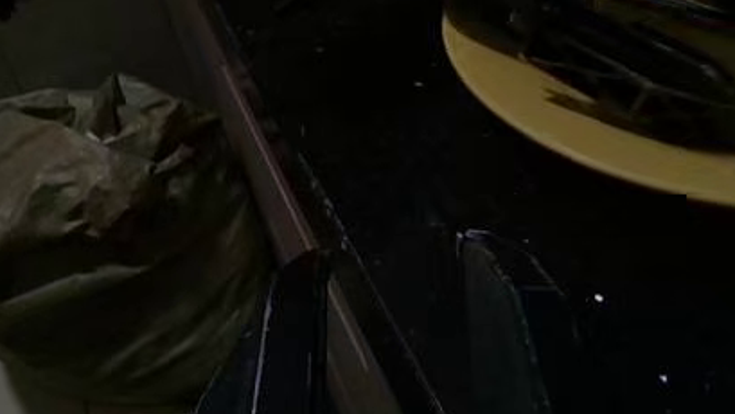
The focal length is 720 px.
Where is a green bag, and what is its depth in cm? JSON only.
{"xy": [92, 245], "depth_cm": 96.4}
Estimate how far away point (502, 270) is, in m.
0.090
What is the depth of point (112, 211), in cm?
94.6
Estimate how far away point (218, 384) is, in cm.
7.7
